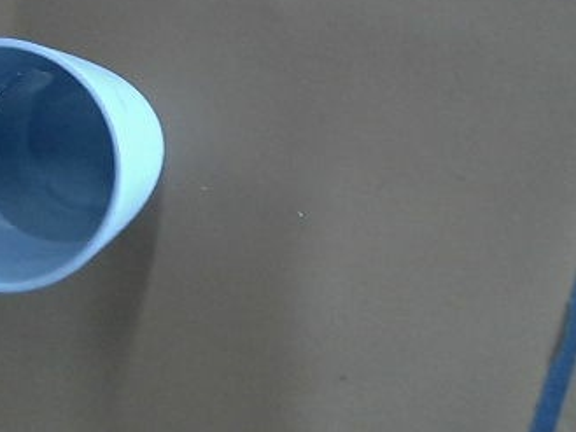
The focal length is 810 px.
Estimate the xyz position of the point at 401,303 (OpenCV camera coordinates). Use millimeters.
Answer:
(48, 37, 348)

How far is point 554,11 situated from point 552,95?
0.112 feet

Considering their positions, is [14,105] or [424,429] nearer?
[14,105]

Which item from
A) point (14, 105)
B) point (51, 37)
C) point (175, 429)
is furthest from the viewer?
point (175, 429)

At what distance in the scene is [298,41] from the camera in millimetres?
334

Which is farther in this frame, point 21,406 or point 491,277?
point 21,406

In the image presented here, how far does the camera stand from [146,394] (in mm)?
363

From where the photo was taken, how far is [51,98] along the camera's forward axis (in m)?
0.335

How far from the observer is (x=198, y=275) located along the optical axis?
353 mm

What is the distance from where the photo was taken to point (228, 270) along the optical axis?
1.154 ft

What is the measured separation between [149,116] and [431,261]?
0.432ft

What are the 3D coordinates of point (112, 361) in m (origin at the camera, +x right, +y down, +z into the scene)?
(-0.077, 0.064, 0.362)

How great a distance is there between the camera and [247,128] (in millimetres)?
341

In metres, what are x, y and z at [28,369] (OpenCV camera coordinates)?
(-0.115, 0.068, 0.366)

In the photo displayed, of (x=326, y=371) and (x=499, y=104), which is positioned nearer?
(x=499, y=104)

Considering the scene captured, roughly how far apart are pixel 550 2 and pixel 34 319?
10.18 inches

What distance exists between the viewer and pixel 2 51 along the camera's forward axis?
249 millimetres

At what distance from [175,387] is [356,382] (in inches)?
3.09

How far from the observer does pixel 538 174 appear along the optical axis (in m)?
0.335

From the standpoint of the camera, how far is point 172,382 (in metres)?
0.361

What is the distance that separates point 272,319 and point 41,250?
108 mm

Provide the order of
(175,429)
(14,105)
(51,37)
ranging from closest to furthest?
(14,105)
(51,37)
(175,429)

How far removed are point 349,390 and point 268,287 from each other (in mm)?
56
